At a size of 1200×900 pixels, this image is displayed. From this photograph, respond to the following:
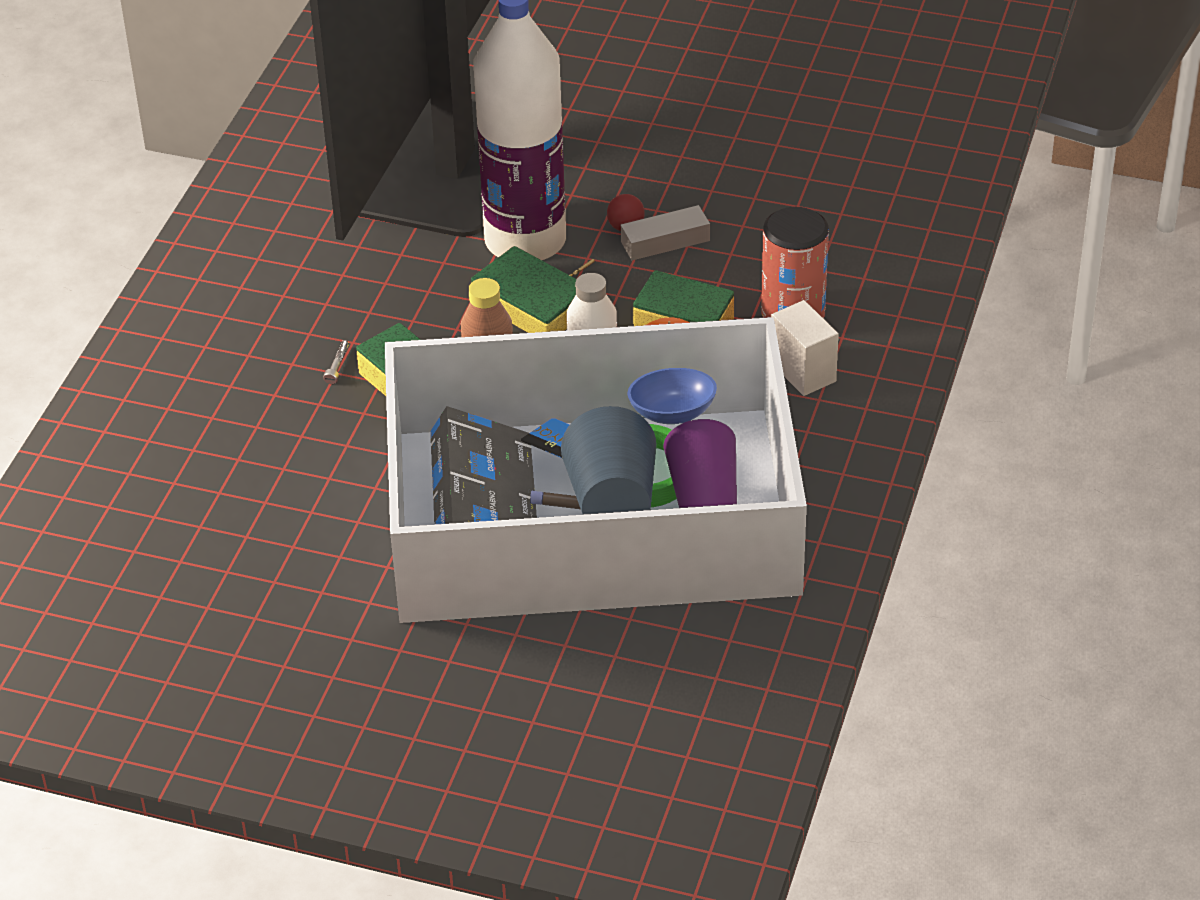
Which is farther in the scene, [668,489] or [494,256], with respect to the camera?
[494,256]

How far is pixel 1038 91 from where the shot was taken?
325.4cm

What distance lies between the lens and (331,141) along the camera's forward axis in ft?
9.282

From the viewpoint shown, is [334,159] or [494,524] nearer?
[494,524]

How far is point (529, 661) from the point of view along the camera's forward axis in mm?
2654

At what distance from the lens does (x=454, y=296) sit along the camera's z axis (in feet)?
9.917

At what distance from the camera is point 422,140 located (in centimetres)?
319.7

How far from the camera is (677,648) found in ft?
8.733

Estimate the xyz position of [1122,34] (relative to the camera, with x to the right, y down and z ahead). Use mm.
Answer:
(724, -576, 3980)

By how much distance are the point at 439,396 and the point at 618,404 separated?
0.179 m

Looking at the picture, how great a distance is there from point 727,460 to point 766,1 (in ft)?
2.817

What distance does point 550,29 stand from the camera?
335.8 cm

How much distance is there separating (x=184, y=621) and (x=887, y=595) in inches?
54.97

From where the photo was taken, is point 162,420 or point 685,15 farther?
point 685,15

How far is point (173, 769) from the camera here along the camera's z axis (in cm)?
257.1

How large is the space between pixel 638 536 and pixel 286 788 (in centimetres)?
39.3

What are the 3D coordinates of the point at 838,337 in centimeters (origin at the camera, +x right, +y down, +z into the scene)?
(24.6, -11.6, 296.4)

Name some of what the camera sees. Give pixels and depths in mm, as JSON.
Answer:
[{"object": "bowl", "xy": [672, 395], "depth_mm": 2790}, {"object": "ball", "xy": [624, 210], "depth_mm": 3063}]
